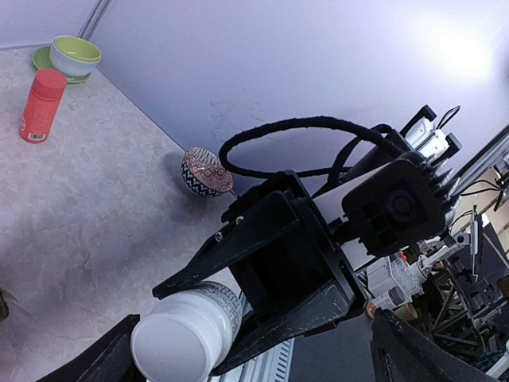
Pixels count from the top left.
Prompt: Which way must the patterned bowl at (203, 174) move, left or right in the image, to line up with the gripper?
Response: right

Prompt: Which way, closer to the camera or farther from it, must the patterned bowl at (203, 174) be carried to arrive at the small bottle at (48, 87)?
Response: closer

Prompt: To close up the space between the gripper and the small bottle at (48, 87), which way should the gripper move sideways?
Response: left

